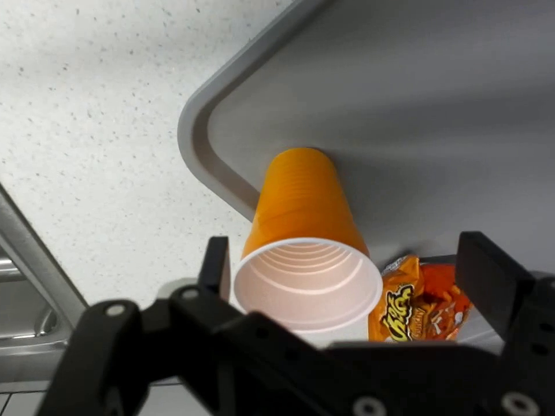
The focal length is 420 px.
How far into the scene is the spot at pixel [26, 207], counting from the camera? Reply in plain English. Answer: It's roughly 14.8 inches from the lens.
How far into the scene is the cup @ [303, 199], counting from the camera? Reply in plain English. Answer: It's roughly 10.5 inches from the lens.
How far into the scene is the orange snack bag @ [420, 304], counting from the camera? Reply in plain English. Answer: It's roughly 14.8 inches from the lens.
